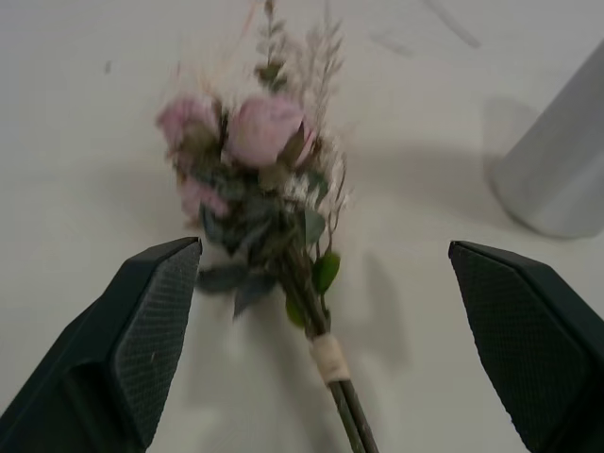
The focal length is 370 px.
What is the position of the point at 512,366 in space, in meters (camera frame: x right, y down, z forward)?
(0.043, 0.028, 0.074)

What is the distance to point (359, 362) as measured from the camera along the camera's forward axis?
0.173 meters

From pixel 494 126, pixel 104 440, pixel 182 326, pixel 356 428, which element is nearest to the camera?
pixel 104 440

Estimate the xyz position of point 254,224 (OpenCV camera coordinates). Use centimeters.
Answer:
(-2.2, -0.1, 18.0)

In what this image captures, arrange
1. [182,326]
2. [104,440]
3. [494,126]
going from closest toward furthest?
[104,440], [182,326], [494,126]

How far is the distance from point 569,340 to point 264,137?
0.138 meters

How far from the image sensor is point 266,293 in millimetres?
192

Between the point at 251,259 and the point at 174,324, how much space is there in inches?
4.08

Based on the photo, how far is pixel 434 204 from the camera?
231mm

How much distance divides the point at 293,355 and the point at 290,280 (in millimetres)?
36

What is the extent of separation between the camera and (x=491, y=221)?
0.224m

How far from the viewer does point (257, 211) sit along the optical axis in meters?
0.179

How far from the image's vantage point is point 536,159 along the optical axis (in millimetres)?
232

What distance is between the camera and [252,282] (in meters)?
0.191

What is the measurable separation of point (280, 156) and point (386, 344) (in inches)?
4.06

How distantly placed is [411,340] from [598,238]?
0.450 ft

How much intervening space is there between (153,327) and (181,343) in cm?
2.1

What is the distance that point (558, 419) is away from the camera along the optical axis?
0.062 meters

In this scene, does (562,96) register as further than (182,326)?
Yes

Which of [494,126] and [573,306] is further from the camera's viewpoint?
[494,126]

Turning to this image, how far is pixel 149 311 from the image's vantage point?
0.070 meters

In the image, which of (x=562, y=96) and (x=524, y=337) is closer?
(x=524, y=337)

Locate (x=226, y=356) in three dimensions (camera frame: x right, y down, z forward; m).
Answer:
(-0.035, 0.061, 0.175)
